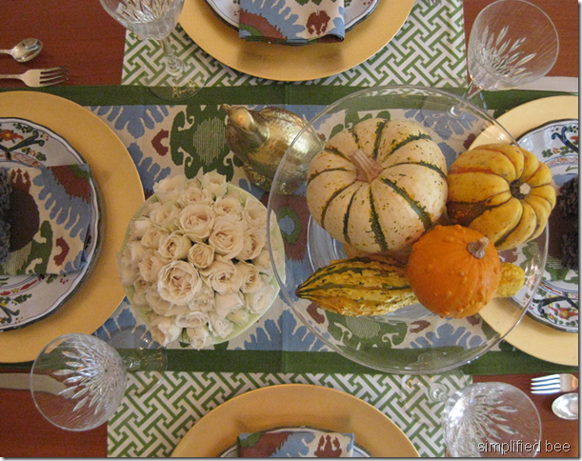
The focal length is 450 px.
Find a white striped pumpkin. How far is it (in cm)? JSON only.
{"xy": [378, 185], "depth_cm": 43.2}
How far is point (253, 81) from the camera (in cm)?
62.9
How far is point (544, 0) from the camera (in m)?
0.645
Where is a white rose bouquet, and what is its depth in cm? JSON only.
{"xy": [198, 261], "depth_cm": 44.0}
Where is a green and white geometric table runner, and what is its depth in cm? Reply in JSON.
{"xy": [216, 389], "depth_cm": 58.3}
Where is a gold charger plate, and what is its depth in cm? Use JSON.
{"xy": [295, 414], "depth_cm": 56.1}
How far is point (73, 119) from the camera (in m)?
0.609
